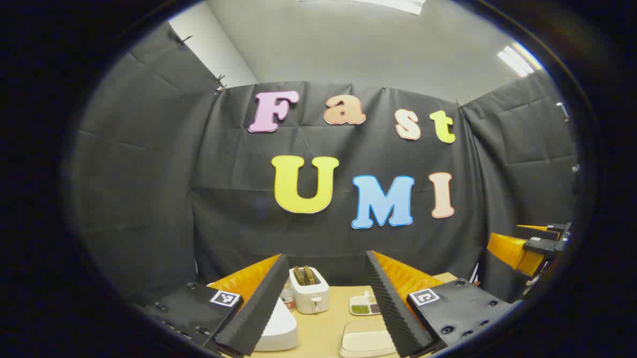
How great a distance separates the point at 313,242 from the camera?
34.54 inches

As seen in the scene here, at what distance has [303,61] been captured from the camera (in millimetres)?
1830

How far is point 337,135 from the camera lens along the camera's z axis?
958 mm

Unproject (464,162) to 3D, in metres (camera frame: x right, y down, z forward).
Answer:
(1.076, -0.138, 0.914)

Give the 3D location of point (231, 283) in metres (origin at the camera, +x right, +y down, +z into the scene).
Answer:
(-0.065, 0.087, 0.091)

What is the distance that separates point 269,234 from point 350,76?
2375 mm

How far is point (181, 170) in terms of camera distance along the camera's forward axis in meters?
0.762

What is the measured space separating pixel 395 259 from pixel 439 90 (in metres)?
2.554

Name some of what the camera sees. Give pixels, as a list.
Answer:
- worktop (326, 326)
- white rice cooker (280, 328)

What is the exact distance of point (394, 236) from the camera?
0.861m

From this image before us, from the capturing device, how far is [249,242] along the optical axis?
863 millimetres

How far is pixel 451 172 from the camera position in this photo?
2.947ft

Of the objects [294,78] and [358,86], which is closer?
[358,86]

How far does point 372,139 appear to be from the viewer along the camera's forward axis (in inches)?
37.34

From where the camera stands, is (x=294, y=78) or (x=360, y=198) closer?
(x=360, y=198)

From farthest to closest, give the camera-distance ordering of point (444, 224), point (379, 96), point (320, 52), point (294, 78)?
point (294, 78) → point (320, 52) → point (379, 96) → point (444, 224)

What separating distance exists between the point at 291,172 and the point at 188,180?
65.4 cm

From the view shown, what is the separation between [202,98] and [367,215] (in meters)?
1.385
